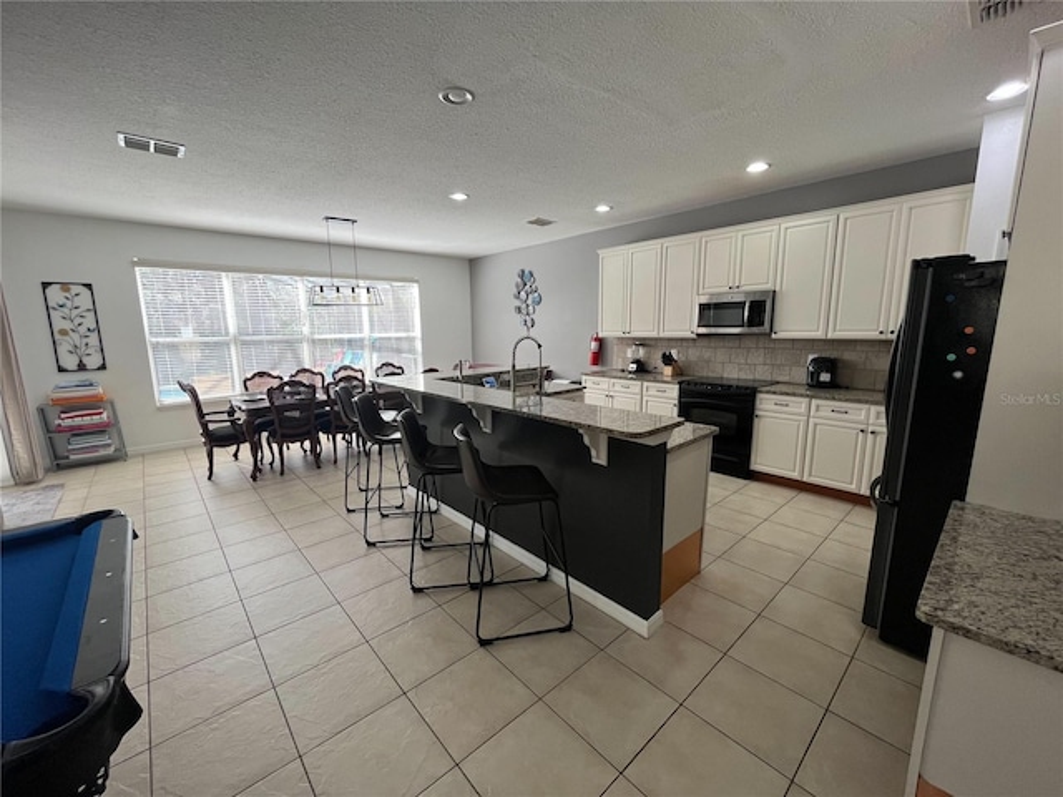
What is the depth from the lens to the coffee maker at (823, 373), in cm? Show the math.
Edges: (821, 354), (821, 388)
Actual span across the line of sight ≈ 29.1 cm
Apparent span = 388 − 354 = 34 px
Focal length ≈ 430 px
Distance from the camera = focal length × actual span ÷ apparent span = 430 × 29.1 ÷ 34 = 368.0 cm
